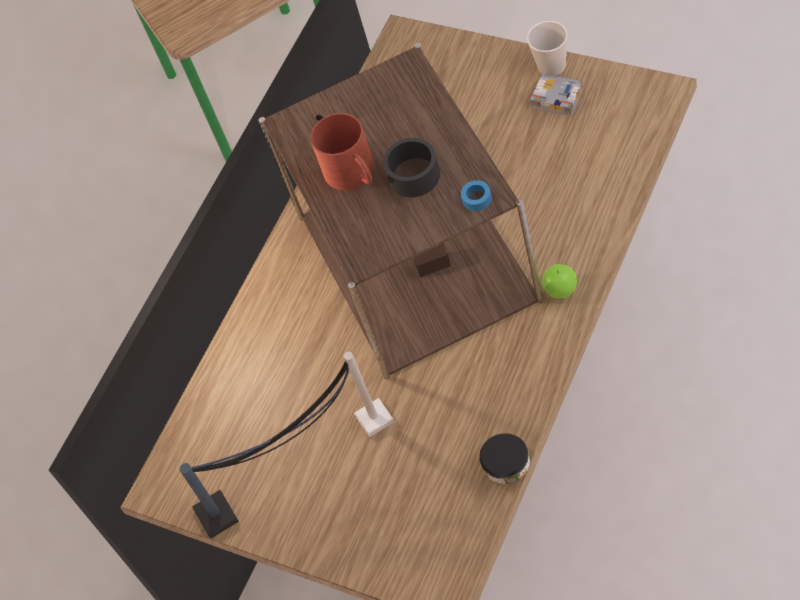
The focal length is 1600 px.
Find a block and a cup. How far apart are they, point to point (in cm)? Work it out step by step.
Block: pixel (432, 260), depth ≈ 299.1 cm
Cup: pixel (548, 46), depth ≈ 324.2 cm
Gap in the image plane ≈ 50.1 cm
Depth gap = 324.2 − 299.1 = 25.1 cm
Total distance = √(gap in the image plane² + depth gap²) = √(50.1² + 25.1²) = 56.0 cm
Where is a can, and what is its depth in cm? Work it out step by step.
Pixel: (504, 458)
Edge pixels: (497, 435), (512, 482)
Apparent span = √((512 − 497)² + (482 − 435)²) = 49 px
Actual span ≈ 8.7 cm
Distance = focal length × actual span ÷ apparent span = 1600 × 8.7 ÷ 49 = 284.1 cm
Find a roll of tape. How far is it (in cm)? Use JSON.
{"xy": [479, 202], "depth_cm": 268.9}
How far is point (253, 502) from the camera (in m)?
2.841
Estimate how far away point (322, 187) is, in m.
2.792
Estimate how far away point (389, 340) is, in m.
2.961
